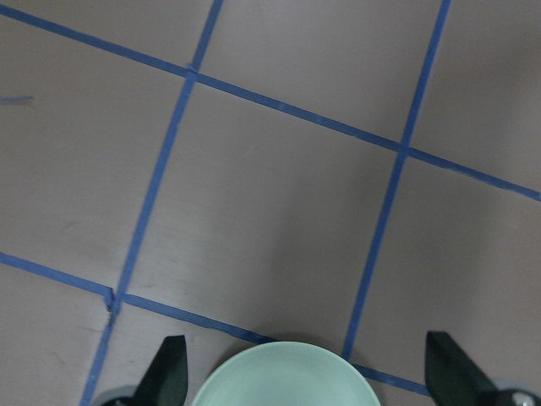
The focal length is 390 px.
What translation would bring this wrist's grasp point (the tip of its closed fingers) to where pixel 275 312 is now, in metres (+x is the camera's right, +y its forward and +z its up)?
(-0.010, 0.250, -0.056)

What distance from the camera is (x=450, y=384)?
0.415ft

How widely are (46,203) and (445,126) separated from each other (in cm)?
43.6

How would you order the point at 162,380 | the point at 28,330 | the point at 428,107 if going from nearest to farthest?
the point at 162,380
the point at 28,330
the point at 428,107

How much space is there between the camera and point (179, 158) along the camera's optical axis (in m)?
0.413

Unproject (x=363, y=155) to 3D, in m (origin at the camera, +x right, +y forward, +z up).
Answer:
(0.099, 0.430, 0.054)

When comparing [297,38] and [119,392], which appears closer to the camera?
[119,392]

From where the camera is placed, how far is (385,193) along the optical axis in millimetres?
429

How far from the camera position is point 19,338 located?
38.9 centimetres

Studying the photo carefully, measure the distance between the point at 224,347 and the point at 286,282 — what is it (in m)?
0.092

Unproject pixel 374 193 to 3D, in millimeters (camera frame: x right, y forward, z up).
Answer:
(111, 428, 12)

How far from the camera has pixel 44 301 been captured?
39.3 centimetres

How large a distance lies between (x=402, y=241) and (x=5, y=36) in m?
0.473

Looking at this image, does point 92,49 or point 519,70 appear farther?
point 519,70

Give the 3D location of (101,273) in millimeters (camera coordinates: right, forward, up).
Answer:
(-175, 399, -70)

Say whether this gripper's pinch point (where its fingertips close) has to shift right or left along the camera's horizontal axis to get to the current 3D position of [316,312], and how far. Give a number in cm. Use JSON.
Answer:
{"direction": "right", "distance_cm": 3.4}

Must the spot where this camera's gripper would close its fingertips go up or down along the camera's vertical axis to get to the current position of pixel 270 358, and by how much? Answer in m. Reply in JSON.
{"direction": "down", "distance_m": 0.097}

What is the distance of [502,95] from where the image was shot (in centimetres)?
44.8

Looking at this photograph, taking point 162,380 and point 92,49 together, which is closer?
point 162,380

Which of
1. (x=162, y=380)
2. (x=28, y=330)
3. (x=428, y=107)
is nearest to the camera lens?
(x=162, y=380)

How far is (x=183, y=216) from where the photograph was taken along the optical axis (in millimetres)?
409

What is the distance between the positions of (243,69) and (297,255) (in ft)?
0.686

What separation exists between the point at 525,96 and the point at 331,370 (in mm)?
377

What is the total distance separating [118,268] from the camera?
1.313 ft

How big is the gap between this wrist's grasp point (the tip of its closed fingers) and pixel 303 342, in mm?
265

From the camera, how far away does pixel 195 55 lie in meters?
0.422
